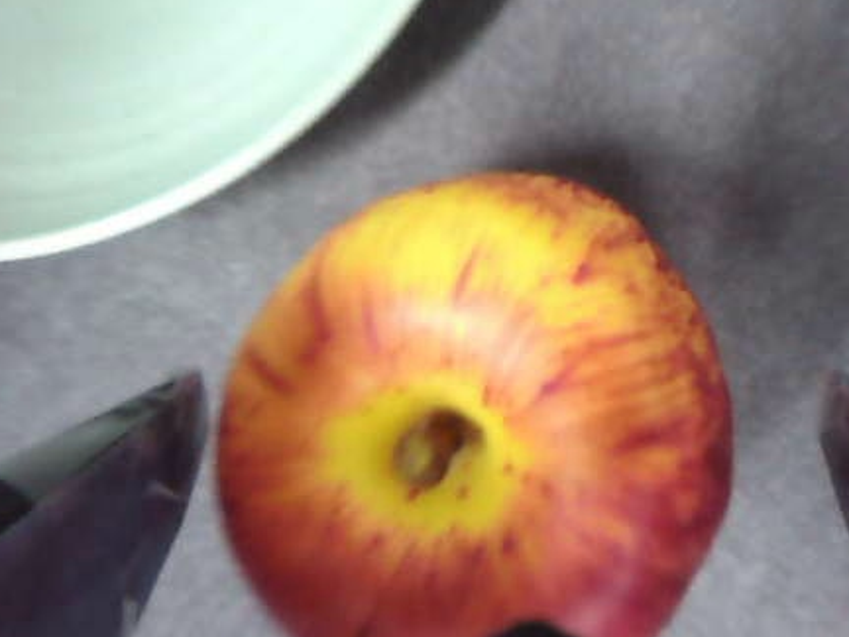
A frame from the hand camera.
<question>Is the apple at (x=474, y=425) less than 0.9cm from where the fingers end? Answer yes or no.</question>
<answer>No</answer>
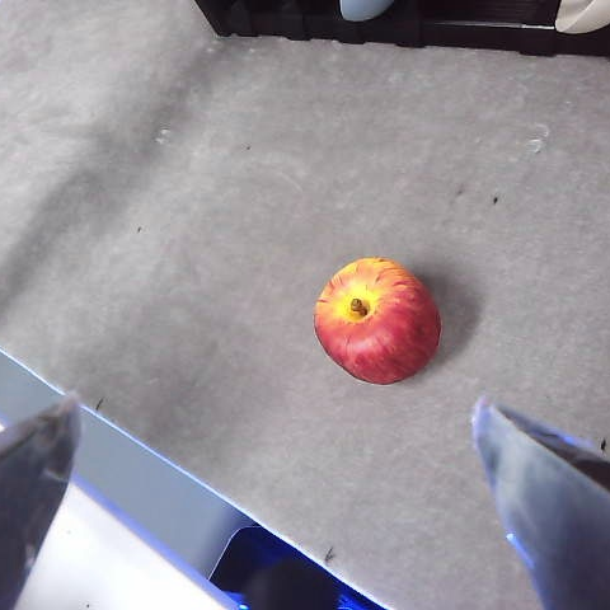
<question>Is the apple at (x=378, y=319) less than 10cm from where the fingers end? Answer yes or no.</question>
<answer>No</answer>
